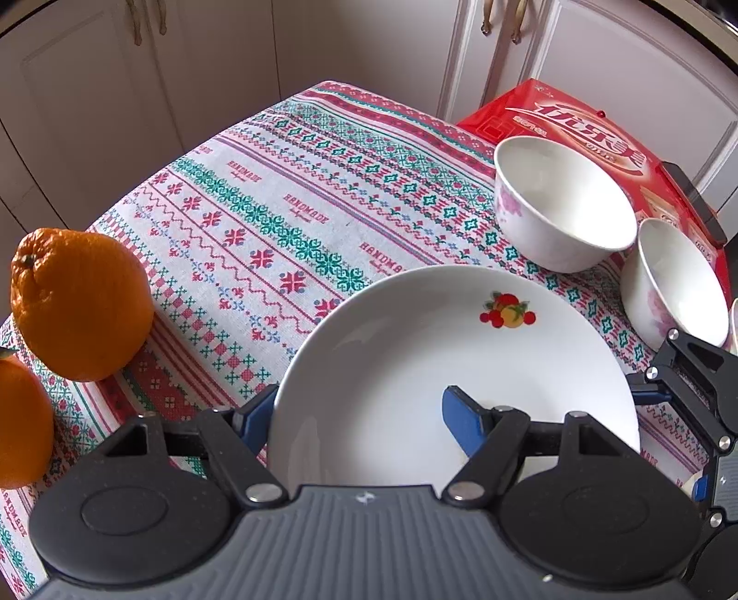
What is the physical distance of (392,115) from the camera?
0.964 ft

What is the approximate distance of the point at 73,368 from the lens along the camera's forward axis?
0.404 feet

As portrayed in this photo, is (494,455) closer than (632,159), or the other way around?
(494,455)

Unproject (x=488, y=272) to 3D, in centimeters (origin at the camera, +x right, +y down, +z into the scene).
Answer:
(6.0, -1.9, 16.2)

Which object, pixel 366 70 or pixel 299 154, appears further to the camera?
pixel 366 70

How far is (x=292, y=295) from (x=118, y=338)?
101 millimetres

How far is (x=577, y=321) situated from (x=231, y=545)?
17.3cm

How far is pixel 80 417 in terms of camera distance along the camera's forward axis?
0.476 ft

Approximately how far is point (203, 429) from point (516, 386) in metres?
0.14

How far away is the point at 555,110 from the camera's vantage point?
0.37 meters

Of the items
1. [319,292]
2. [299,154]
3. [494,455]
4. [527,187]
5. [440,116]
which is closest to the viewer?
[494,455]

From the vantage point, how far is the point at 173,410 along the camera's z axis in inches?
6.13

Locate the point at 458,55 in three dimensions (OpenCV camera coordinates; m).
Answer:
(0.194, -0.533, 0.555)

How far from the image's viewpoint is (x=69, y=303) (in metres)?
0.11

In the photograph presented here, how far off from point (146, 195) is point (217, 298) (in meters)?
0.13

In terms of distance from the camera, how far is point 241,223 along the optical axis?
0.721 feet

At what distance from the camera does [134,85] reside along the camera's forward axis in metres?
0.52

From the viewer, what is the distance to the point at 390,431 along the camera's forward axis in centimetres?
14.3

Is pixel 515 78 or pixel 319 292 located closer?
pixel 319 292

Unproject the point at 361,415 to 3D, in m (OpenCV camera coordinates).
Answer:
(-0.002, 0.046, 0.148)

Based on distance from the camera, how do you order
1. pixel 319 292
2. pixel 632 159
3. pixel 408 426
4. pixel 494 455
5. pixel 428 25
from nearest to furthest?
pixel 494 455 < pixel 408 426 < pixel 319 292 < pixel 632 159 < pixel 428 25

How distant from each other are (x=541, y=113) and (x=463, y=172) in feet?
0.77

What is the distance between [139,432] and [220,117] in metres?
0.99
